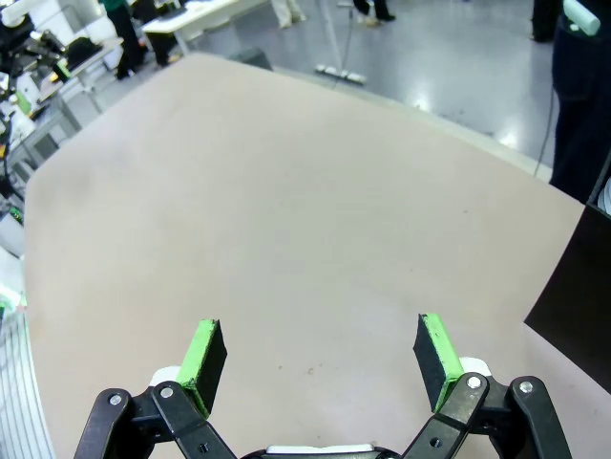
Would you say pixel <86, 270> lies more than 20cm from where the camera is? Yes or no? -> Yes.
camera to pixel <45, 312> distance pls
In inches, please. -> 15.5in.
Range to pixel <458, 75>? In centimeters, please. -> I'd say 213.9cm.
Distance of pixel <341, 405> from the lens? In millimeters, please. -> Roughly 244mm.
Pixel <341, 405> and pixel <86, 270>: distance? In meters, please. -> Estimated: 0.385m.
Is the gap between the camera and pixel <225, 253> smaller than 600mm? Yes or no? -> Yes.
